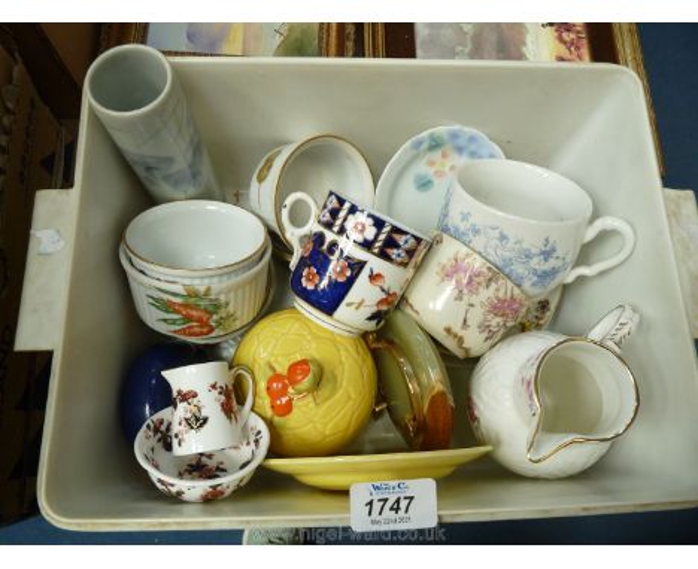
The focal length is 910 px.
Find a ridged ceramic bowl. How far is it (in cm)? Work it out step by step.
Position in the image: (199, 303)
Endpoints: (134, 303), (264, 300)
Apparent span = √((264 - 134)² + (303 - 300)²) = 130 px
True span ≈ 8.7 cm
Distance = focal length × true span / apparent span = 910 × 8.7 / 130 = 60.9 cm
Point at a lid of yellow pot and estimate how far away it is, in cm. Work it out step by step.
Position in the image: (307, 383)
Endpoints: (266, 318), (346, 443)
Apparent span = √((346 - 266)² + (443 - 318)²) = 148 px
True span ≈ 9.9 cm
Distance = focal length × true span / apparent span = 910 × 9.9 / 148 = 60.9 cm
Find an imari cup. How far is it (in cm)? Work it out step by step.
Position in the image: (349, 262)
Endpoints: (288, 197), (392, 309)
Apparent span = √((392 - 288)² + (309 - 197)²) = 153 px
True span ≈ 10.0 cm
Distance = focal length × true span / apparent span = 910 × 10.0 / 153 = 59.5 cm
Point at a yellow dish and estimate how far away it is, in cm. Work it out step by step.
Position in the image: (373, 468)
Endpoints: (263, 465), (489, 450)
Apparent span = √((489 - 263)² + (465 - 450)²) = 226 px
True span ≈ 14.0 cm
Distance = focal length × true span / apparent span = 910 × 14.0 / 226 = 56.4 cm
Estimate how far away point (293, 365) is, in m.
0.590
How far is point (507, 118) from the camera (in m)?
0.684
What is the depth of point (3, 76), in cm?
72.9
